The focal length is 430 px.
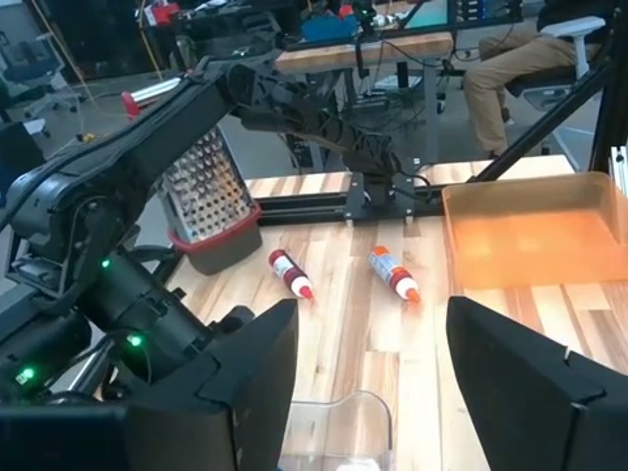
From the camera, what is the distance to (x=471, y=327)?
88 mm

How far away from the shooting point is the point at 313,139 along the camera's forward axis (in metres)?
0.531

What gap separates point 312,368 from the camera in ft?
1.793

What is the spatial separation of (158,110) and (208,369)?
1.182 ft

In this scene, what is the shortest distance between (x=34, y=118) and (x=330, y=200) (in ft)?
17.058

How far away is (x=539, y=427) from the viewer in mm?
65

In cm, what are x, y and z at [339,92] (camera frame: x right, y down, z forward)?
(19.2, -105.8, 313.4)

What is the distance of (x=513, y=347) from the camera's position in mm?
74

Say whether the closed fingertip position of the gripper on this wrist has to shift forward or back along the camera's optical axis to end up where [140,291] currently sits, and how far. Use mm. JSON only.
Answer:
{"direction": "forward", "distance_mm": 233}

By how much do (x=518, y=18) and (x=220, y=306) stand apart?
1.945m

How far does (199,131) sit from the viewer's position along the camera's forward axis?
390 mm

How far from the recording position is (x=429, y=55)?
182.4 cm

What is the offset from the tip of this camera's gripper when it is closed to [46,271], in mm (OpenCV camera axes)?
(-205, 5, 199)

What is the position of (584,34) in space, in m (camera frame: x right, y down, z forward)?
(1.202, -0.894, 1.806)

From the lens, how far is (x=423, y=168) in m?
0.893

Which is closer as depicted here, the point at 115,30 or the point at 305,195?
the point at 305,195

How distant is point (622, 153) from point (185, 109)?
24.99 inches

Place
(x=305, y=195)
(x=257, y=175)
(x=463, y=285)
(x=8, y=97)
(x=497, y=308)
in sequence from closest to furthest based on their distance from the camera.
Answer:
(x=497, y=308), (x=463, y=285), (x=305, y=195), (x=257, y=175), (x=8, y=97)

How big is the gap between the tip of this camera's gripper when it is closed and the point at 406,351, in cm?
45.8

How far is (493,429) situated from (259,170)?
9.568 ft

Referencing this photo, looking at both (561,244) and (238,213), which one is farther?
(238,213)

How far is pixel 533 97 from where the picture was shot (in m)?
2.141

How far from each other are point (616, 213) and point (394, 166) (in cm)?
34.4

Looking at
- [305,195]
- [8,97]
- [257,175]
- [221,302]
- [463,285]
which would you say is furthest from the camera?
[8,97]

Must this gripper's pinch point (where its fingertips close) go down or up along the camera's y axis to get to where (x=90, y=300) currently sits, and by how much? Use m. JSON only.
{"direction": "down", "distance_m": 0.029}

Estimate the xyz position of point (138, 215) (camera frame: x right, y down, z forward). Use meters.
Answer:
(-0.139, -0.016, 0.344)

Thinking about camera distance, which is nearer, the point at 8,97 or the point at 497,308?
the point at 497,308
